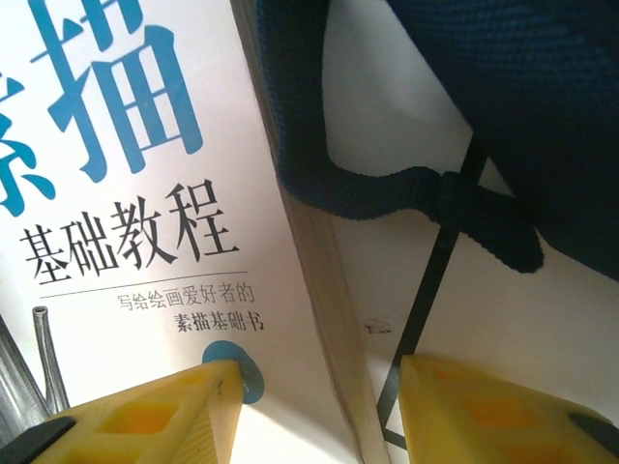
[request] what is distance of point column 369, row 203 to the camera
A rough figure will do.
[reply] 71 millimetres
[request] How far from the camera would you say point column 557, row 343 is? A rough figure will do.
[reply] 79 millimetres
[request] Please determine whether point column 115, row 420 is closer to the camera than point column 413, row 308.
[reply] Yes
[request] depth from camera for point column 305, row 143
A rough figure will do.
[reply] 72 millimetres
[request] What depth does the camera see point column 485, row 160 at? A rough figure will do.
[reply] 73 millimetres
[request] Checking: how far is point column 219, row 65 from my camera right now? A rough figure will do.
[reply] 71 millimetres
